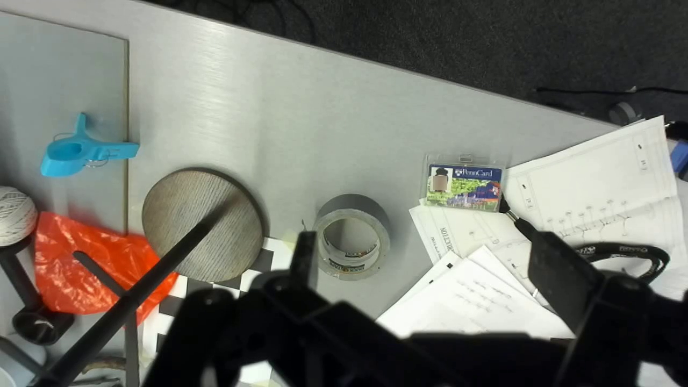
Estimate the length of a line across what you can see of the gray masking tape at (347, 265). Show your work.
Physical size ≈ 11.3 cm
Edge pixels: (347, 194), (357, 280)
Size in pixels = √((357 − 347)² + (280 − 194)²) = 87 px
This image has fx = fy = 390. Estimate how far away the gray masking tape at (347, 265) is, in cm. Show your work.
Depth = focal length × physical size ÷ size in pixels = 390 × 11.3 ÷ 87 = 50.7 cm
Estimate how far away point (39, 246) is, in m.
0.560
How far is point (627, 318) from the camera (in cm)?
9.2
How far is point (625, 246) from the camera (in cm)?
51.2
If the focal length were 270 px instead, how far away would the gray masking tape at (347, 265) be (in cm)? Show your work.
Depth = focal length × physical size ÷ size in pixels = 270 × 11.3 ÷ 87 = 35.1 cm
